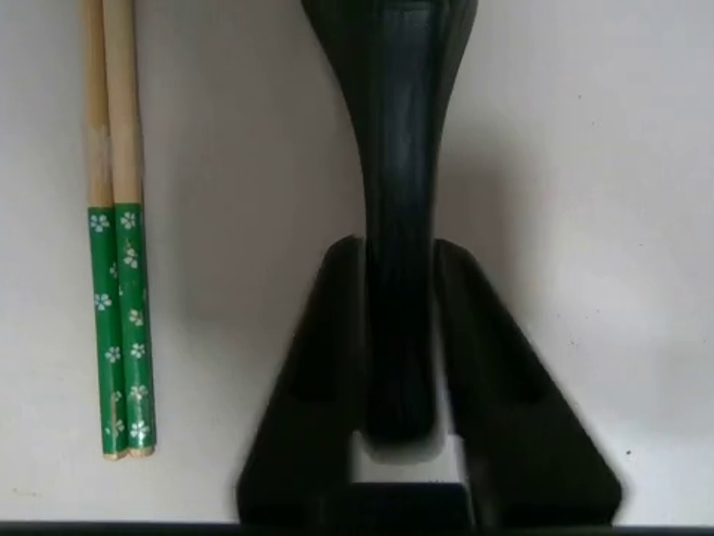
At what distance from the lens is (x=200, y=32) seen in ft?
0.46

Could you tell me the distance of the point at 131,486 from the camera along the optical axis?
157mm

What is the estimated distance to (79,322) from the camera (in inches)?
5.97

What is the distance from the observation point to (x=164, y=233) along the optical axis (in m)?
0.15

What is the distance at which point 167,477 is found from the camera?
0.16 metres

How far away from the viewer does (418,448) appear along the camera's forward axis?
0.14 m
